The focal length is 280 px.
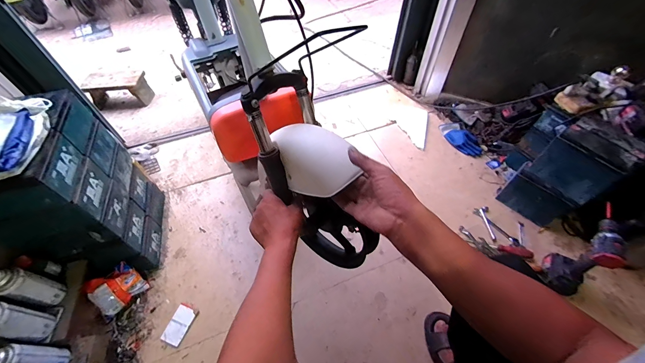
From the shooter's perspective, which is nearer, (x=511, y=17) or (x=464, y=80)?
(x=511, y=17)

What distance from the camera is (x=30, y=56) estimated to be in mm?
879

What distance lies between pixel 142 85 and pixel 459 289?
183.2cm

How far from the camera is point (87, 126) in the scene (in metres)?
0.756

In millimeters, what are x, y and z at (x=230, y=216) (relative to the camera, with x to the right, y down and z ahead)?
(-348, 134, 1059)

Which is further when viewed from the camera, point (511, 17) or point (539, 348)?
point (511, 17)

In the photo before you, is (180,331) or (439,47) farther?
(439,47)

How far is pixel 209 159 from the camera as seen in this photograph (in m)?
1.217

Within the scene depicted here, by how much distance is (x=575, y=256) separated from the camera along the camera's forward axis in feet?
3.221

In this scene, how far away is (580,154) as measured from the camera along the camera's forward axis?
2.733ft

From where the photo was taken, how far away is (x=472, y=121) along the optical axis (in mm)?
1320

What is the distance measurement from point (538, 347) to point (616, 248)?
0.655 metres

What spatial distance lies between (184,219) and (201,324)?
0.387m

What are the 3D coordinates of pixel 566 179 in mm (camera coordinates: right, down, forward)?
(784, -7, 899)

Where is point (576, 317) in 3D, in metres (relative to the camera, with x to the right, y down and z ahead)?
(0.298, 0.159, 0.328)

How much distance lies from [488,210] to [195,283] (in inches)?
42.78

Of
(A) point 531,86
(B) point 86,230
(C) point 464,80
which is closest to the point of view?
(B) point 86,230

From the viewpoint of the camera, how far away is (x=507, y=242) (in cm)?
100.1

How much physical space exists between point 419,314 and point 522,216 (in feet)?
1.912

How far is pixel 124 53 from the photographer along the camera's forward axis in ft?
6.875

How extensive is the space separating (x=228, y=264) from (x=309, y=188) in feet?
1.909

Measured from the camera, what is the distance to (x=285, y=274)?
427 millimetres

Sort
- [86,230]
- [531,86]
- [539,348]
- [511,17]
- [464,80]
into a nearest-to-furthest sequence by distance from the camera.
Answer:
[539,348], [86,230], [511,17], [531,86], [464,80]
